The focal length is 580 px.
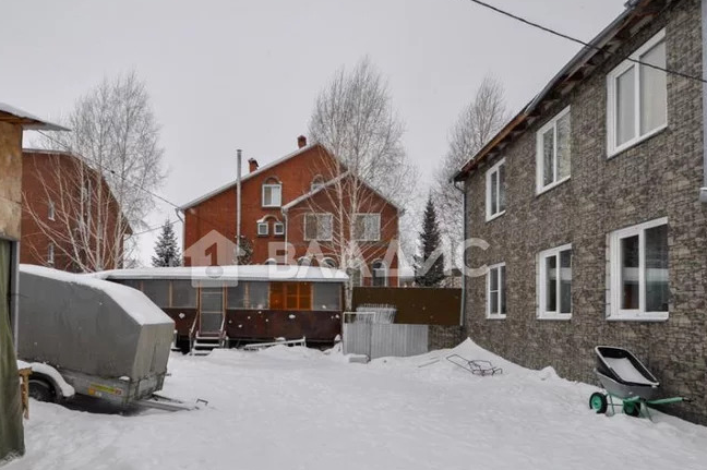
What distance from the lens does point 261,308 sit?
18.9 metres

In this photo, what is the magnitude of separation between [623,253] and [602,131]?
2131 mm

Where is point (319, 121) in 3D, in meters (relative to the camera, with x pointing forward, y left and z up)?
(24.88, 1.49, 4.81)

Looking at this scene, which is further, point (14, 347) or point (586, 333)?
point (586, 333)

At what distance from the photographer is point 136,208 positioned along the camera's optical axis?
2351cm

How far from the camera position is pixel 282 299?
18.9m

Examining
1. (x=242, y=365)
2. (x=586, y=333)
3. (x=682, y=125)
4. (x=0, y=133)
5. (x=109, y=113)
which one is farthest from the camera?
(x=109, y=113)

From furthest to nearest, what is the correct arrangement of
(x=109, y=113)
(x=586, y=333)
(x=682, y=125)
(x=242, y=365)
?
1. (x=109, y=113)
2. (x=242, y=365)
3. (x=586, y=333)
4. (x=682, y=125)

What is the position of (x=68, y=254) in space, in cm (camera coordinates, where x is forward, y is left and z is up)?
(2218, 1118, -79)

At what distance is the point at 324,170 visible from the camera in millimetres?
28168

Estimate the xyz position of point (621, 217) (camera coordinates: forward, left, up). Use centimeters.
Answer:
(917, -417, 26)

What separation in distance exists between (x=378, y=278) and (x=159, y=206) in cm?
1027

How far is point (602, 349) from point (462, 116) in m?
23.9

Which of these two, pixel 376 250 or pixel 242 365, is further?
pixel 376 250

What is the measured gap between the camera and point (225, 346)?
1852 cm

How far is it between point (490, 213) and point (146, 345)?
10438 mm

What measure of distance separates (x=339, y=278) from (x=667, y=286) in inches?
462

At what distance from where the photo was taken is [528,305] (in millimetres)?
12601

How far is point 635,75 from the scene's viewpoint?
9.25 metres

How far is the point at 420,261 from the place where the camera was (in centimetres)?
3200

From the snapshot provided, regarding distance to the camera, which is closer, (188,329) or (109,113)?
(188,329)

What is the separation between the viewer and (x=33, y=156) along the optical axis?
24.7 metres

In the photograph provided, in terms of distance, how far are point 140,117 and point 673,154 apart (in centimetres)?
2101
